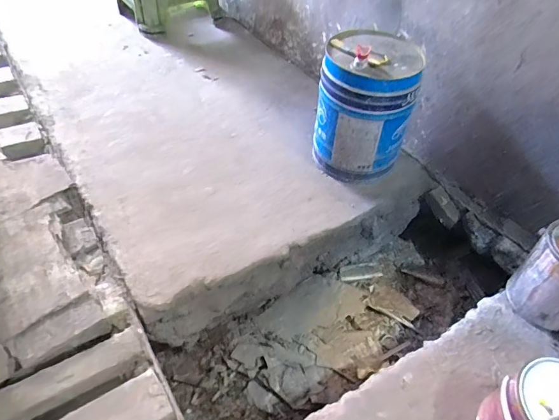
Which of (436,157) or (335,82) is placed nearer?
(335,82)

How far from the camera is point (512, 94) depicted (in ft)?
3.302

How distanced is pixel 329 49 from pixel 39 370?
996mm

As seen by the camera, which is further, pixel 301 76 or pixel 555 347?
pixel 301 76

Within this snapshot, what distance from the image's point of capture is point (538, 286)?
82.7 cm

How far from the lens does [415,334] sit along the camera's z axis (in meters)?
1.104

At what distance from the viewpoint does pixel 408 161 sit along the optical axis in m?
1.298

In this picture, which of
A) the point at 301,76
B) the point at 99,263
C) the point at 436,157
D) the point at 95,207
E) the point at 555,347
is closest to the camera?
the point at 555,347

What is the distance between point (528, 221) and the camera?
102.8cm

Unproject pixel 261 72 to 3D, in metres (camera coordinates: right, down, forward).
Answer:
(-0.073, -0.587, 1.718)

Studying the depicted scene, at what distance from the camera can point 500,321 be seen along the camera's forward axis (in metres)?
0.875

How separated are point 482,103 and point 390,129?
0.910 ft

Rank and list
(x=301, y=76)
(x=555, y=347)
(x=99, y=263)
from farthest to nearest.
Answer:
(x=301, y=76)
(x=99, y=263)
(x=555, y=347)

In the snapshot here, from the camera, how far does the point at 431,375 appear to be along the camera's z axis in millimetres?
777

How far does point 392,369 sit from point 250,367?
1.295 feet

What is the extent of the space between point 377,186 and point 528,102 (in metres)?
0.451

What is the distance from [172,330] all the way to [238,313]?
175 millimetres

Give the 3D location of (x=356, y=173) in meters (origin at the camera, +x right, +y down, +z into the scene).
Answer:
(0.236, -0.111, 1.201)

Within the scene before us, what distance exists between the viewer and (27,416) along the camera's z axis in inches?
30.62

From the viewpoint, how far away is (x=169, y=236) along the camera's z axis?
106.7cm

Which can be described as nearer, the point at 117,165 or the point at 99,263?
the point at 99,263

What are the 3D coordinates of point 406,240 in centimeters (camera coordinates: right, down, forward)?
(44.1, 10.5, 136.1)

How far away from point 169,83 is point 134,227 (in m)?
0.763
